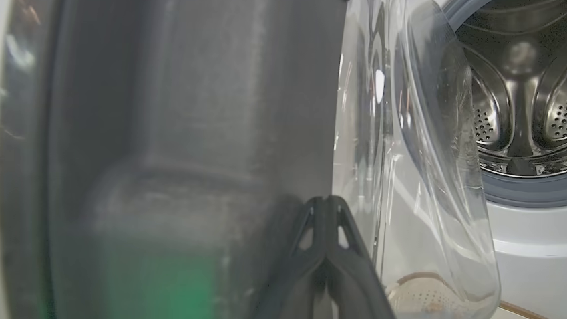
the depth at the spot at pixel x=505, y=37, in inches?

24.2 in

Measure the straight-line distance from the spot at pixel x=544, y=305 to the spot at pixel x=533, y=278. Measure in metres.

0.059 m

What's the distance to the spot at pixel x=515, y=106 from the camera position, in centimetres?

66.3 cm

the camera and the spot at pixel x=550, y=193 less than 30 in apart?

yep

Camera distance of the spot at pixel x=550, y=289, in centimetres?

45.4 cm

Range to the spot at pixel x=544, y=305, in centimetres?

47.2 cm

